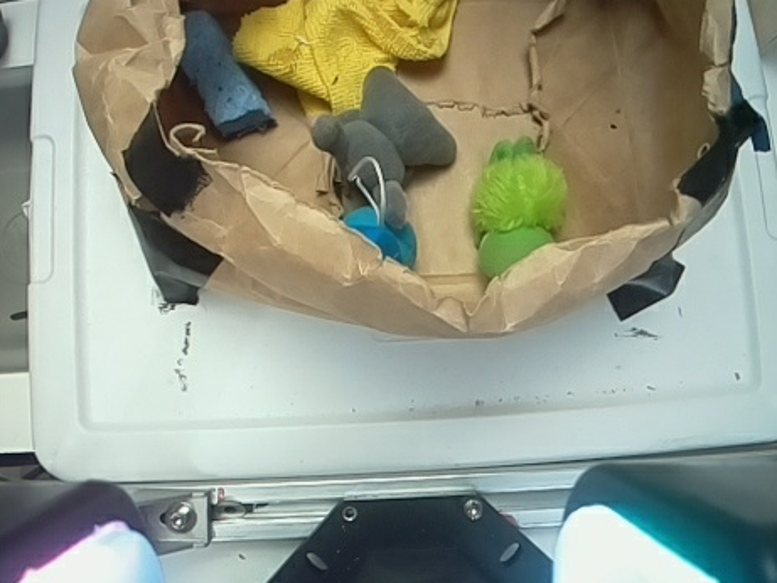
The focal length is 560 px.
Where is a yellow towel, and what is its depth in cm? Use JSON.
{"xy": [383, 12], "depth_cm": 26.5}
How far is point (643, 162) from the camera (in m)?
0.280
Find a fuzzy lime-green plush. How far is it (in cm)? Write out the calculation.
Position in the image: (521, 192)
Edges: (476, 188), (565, 184)
Apparent span = √((565 − 476)² + (188 − 184)²) = 89 px
Real span ≈ 4.0 cm
Distance from the camera = focal length × real span / apparent span = 560 × 4.0 / 89 = 25.2 cm
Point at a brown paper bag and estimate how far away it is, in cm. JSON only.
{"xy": [616, 80], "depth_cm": 28.5}
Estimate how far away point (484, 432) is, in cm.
27.4
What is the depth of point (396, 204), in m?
0.233
